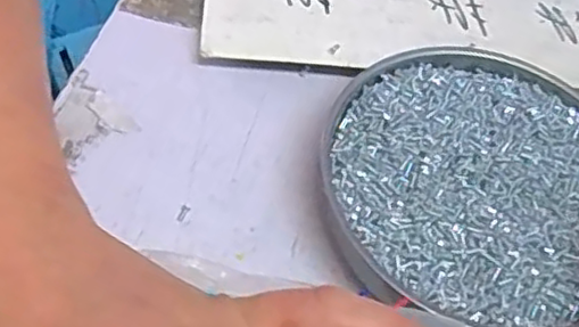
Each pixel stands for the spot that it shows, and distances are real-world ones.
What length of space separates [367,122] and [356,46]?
0.052m

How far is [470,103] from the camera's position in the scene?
1.098ft

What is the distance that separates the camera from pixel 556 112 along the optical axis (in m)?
0.333

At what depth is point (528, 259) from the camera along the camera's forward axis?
11.52 inches

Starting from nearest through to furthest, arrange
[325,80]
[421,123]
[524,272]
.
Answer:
[524,272] → [421,123] → [325,80]

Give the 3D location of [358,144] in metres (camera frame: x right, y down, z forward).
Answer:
(0.029, -0.008, 0.317)

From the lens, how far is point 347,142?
0.317 m

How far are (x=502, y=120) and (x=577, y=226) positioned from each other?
0.189 feet

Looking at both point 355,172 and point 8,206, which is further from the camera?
point 355,172

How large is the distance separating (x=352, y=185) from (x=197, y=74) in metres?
0.098

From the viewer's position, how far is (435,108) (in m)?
0.330

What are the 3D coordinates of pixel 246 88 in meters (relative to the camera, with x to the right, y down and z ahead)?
(-0.020, -0.035, 0.351)

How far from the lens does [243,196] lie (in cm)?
31.9

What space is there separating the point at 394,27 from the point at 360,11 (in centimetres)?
2.0

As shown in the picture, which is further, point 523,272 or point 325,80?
point 325,80

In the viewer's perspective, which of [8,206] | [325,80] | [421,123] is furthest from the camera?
[325,80]

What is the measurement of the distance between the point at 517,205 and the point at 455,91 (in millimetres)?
60

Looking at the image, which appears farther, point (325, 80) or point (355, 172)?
point (325, 80)

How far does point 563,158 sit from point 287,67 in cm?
13.3

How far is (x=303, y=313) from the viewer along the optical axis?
0.610 ft

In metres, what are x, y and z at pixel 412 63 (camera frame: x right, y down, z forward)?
(0.056, -0.046, 0.338)

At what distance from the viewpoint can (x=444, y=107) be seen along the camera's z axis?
1.087 ft

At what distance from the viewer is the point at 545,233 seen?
301 mm
